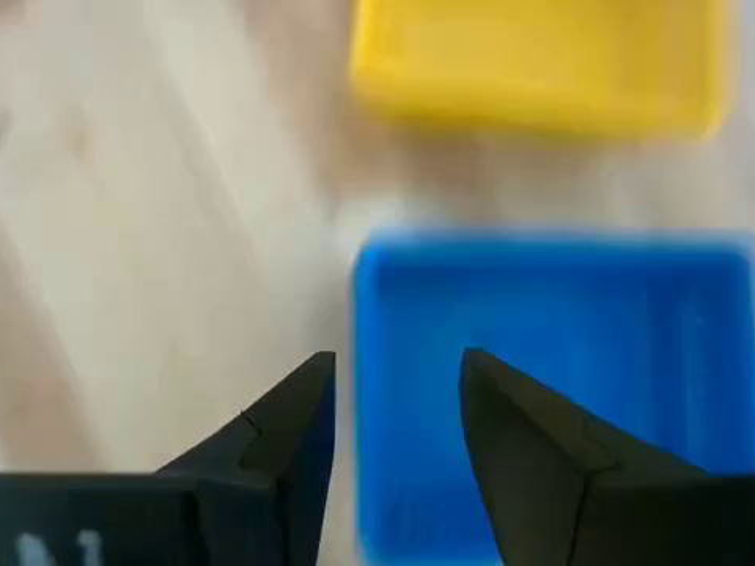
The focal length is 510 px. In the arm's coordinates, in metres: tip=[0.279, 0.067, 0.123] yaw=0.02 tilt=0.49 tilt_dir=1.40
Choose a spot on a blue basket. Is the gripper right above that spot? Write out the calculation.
Blue basket: at (618, 315)
Spot straight below the gripper: (338, 358)
Offset right in the picture ~ 0.120 m
Offset up in the picture ~ 0.019 m
Picture right, in the arm's axes = (cos(yaw), sin(yaw)) = (cos(0.02), sin(0.02)) = (1.000, 0.020)
Picture up, in the arm's axes = (-sin(yaw), cos(yaw)) = (-0.020, 1.000)
Move = offset right * picture right + offset up * picture up = 0.120 * (1.000, 0.020) + 0.019 * (-0.020, 1.000) = (0.120, 0.021) m
Goal = tip + move = (0.279, 0.067) + (0.120, 0.021) = (0.399, 0.088) m
Length of the move = sqrt(0.120**2 + 0.021**2) = 0.122 m
Lined up (within 0.02 m)? 0.122 >= 0.02, so no
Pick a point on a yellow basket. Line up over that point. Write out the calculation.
Yellow basket: at (590, 68)
Spot straight below the gripper: (338, 358)
Offset right in the picture ~ 0.131 m
Offset up in the picture ~ 0.149 m
Picture right, in the arm's axes = (cos(yaw), sin(yaw)) = (cos(0.02), sin(0.02)) = (1.000, 0.020)
Picture up, in the arm's axes = (-sin(yaw), cos(yaw)) = (-0.020, 1.000)
Move = offset right * picture right + offset up * picture up = 0.131 * (1.000, 0.020) + 0.149 * (-0.020, 1.000) = (0.128, 0.152) m
Goal = tip + move = (0.279, 0.067) + (0.128, 0.152) = (0.407, 0.219) m
Length of the move = sqrt(0.128**2 + 0.152**2) = 0.199 m
Lined up before moving (within 0.02 m)? 0.199 >= 0.02, so no
